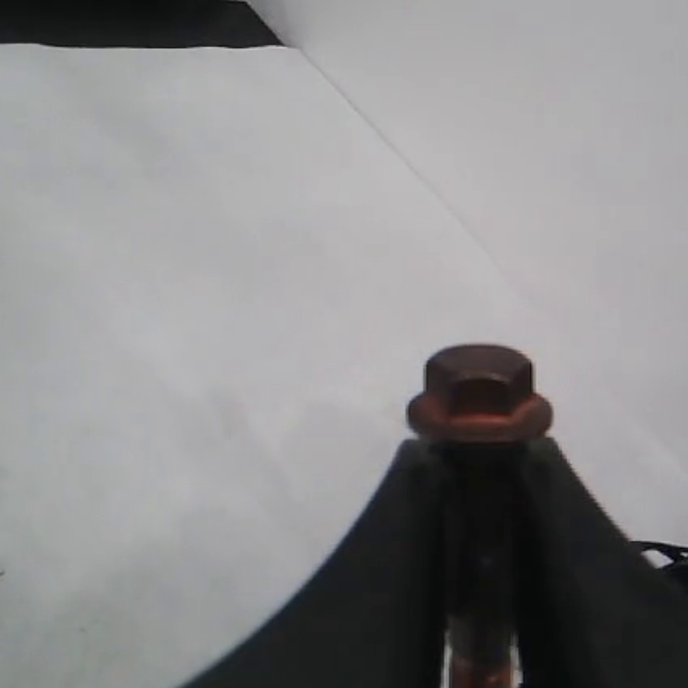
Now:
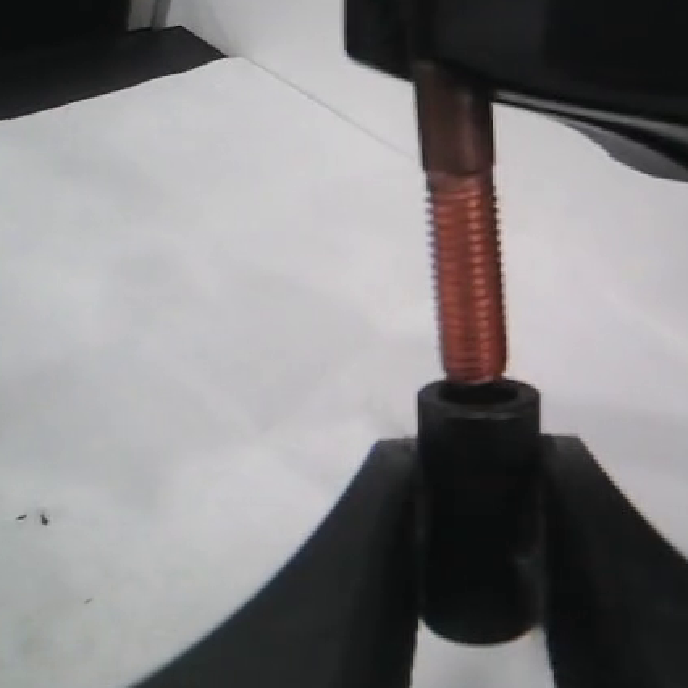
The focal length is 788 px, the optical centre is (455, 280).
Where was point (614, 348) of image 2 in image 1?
[591, 436]
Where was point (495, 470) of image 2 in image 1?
moved
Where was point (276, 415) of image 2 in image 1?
[244, 422]
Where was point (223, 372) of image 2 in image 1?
[201, 362]
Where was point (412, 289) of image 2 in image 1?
[408, 325]
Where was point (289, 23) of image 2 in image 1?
[354, 30]
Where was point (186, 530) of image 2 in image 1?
[122, 523]
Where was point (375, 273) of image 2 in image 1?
[375, 299]
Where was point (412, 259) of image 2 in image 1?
[415, 294]
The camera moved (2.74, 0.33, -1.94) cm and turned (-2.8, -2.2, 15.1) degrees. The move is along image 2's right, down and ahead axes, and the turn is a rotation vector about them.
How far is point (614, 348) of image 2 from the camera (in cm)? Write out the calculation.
In image 1: (591, 436)
Lens distortion: small
With the camera's turn undone = (591, 436) rotated by (2.8, 2.2, -15.1) degrees = (652, 353)
Disparity in x = 652 − 614 = 38 px
Pixels from centre = 652 − 455 = 197 px
Depth = (focal length × move right − pixels from centre × move ahead) / disparity = (788 × 2.74 − 197 × (-1.94)) / 38 = (2159.12 − (-382.18)) / 38 = 2541.3 / 38 = 66.9 cm
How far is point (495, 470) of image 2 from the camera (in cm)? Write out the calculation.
In image 1: it moved, so can't triangulate
Depth by eye ≈ 10.5 cm
